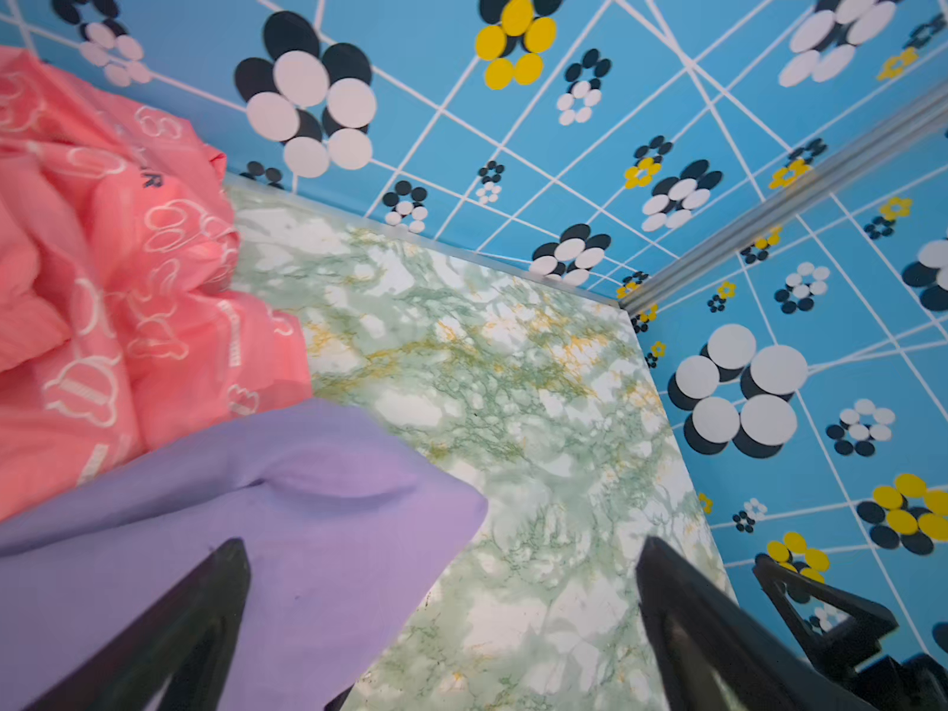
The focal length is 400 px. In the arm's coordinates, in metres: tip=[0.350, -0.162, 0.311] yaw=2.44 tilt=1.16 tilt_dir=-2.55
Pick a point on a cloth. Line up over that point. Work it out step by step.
Cloth: pixel (55, 339)
Going straight down, the gripper lands at: (276, 598)
Error right in the image ≈ -0.127 m
Error up in the image ≈ 0.094 m
Image right, in the arm's axes = (cos(yaw), sin(yaw)) = (cos(2.44), sin(2.44)) = (-0.764, 0.645)
Image up, in the arm's axes = (-sin(yaw), cos(yaw)) = (-0.645, -0.764)
Move = error right * image right + error up * image up = -0.127 * (-0.764, 0.645) + 0.094 * (-0.645, -0.764) = (0.036, -0.154) m
New position = tip + move = (0.350, -0.162) + (0.036, -0.154) = (0.386, -0.316) m
Length of the move = sqrt(0.036^2 + (-0.154)^2) = 0.158 m
Lined up before the move (within 0.02 m)? 0.158 >= 0.02, so no
